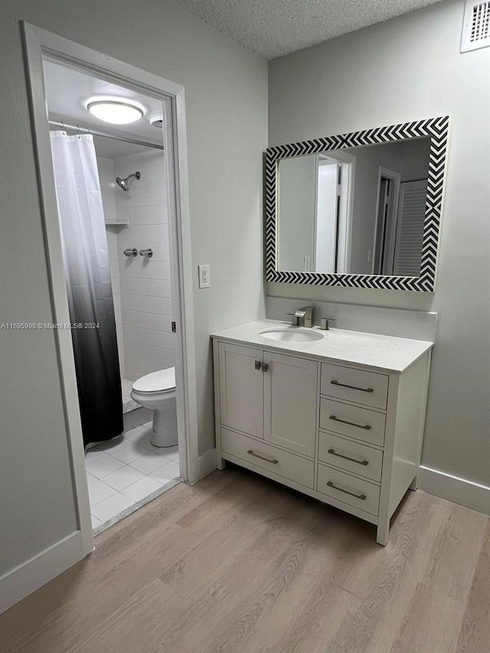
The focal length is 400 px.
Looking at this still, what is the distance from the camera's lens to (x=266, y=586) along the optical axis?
1.57 metres

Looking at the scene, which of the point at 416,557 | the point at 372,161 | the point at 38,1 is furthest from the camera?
the point at 372,161

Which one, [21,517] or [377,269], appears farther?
[377,269]

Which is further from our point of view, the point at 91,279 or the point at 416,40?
the point at 91,279

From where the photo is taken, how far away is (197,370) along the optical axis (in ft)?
7.07

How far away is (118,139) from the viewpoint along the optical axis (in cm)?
271

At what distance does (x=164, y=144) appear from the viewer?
1.86 metres

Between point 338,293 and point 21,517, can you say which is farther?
point 338,293

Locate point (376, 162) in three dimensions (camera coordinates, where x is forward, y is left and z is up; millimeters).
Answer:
(2002, -660, 824)

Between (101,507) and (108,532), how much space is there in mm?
205

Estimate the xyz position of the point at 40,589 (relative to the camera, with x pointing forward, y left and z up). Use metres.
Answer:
(1.56, 0.80, -1.03)

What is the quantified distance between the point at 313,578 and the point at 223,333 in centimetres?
121

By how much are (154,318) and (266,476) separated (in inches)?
71.6

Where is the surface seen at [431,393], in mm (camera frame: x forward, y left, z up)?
(2029, -950, -343)

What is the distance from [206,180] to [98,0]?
80cm

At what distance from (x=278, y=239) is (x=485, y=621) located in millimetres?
1985

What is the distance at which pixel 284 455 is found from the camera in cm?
203

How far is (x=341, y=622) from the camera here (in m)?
1.42

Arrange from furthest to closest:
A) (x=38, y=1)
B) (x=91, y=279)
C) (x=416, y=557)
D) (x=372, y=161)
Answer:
(x=91, y=279) → (x=372, y=161) → (x=416, y=557) → (x=38, y=1)

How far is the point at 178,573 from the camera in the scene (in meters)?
1.64

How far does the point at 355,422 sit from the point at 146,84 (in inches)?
66.7

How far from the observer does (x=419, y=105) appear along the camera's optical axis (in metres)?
1.86

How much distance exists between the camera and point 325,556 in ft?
5.61
